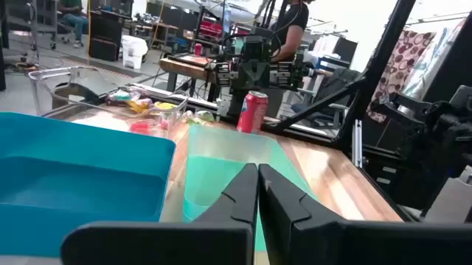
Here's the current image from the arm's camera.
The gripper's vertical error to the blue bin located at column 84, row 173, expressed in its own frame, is 0.125 m down.
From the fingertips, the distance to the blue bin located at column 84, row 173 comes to 0.356 m.
